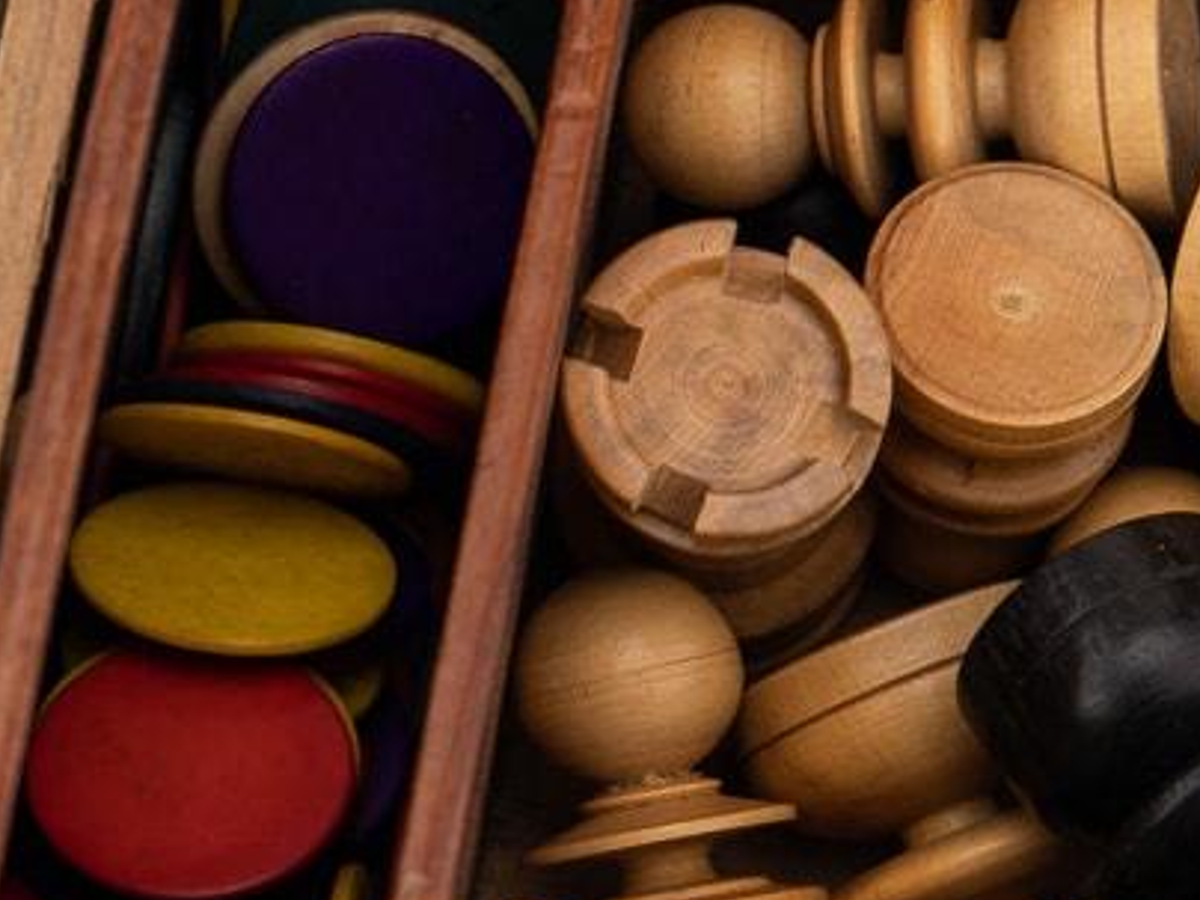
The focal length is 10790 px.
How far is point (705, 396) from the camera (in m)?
0.605
